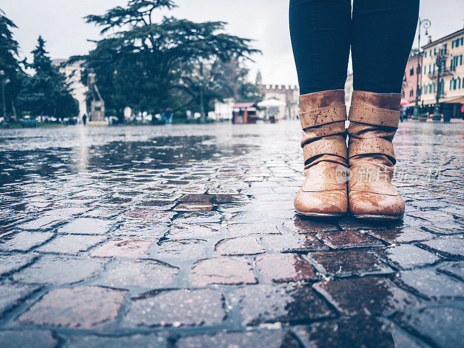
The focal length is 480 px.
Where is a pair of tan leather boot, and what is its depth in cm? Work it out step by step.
Pixel: (352, 162)
Edges: (342, 90), (352, 215)
Size in the image = sqrt((352 - 342)**2 + (215 - 90)**2) = 125 px
Actual size ~ 23.3 cm
Distance = focal length * actual size / size in the image = 480 * 23.3 / 125 = 89.5 cm
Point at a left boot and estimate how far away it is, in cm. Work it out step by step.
Pixel: (373, 157)
Edges: (371, 92), (374, 220)
Size in the image = sqrt((374 - 371)**2 + (220 - 92)**2) = 128 px
Actual size ~ 23.5 cm
Distance = focal length * actual size / size in the image = 480 * 23.5 / 128 = 88.1 cm
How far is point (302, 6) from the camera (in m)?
0.864
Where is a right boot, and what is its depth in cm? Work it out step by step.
Pixel: (323, 155)
Edges: (323, 217), (324, 91)
Size in the image = sqrt((324 - 323)**2 + (217 - 91)**2) = 126 px
Actual size ~ 23.3 cm
Distance = focal length * actual size / size in the image = 480 * 23.3 / 126 = 88.8 cm
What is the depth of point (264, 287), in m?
0.611
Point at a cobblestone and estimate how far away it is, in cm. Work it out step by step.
Pixel: (75, 307)
Edges: (17, 319), (123, 300)
Size in the image = sqrt((123 - 17)**2 + (319 - 300)**2) = 108 px
Actual size ~ 12.7 cm
Distance = focal length * actual size / size in the image = 480 * 12.7 / 108 = 56.4 cm
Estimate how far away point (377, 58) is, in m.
0.860
